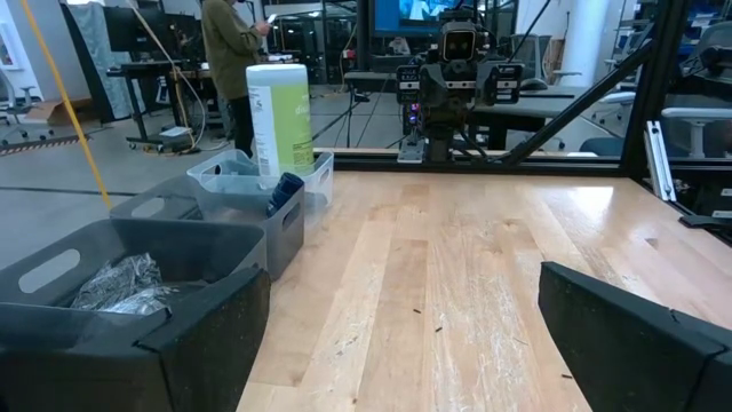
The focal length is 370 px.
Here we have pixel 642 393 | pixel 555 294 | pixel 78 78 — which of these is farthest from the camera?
pixel 78 78

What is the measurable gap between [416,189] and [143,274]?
1.474 ft

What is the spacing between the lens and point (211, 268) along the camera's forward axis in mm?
399

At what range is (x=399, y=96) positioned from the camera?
57.9 cm

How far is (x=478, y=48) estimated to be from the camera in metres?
0.55

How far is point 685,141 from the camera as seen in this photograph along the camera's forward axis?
158.2 cm

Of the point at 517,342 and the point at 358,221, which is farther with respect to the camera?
the point at 358,221

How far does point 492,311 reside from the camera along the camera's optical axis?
365 millimetres

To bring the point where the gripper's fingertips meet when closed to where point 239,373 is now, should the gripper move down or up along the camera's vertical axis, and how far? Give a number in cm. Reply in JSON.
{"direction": "down", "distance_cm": 1.9}

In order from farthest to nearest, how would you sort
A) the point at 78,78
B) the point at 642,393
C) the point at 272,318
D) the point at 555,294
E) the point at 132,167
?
1. the point at 78,78
2. the point at 132,167
3. the point at 272,318
4. the point at 555,294
5. the point at 642,393

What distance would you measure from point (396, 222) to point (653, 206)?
0.41 meters

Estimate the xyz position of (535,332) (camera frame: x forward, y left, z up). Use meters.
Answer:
(0.337, -0.152, -0.112)

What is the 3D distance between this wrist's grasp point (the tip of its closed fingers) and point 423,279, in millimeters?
318

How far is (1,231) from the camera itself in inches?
102.22

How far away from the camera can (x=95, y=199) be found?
10.178 ft

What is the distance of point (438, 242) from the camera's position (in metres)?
0.50

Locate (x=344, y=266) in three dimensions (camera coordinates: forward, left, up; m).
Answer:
(0.452, 0.030, -0.068)

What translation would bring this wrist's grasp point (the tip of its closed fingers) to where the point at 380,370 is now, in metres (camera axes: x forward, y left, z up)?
(0.195, 0.001, -0.113)

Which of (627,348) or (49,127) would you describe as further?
(49,127)

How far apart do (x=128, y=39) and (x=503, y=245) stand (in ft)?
15.73

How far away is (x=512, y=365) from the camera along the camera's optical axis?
0.996 ft

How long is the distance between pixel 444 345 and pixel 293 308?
6.12 inches

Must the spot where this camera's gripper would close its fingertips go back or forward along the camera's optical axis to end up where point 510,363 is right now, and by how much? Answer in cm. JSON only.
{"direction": "forward", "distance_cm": 19.7}

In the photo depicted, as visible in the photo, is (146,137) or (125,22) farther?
(146,137)

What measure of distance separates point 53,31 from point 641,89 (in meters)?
6.72

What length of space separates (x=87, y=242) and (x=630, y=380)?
1.501 feet

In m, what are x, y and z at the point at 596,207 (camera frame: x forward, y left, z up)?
(0.576, -0.356, 0.004)
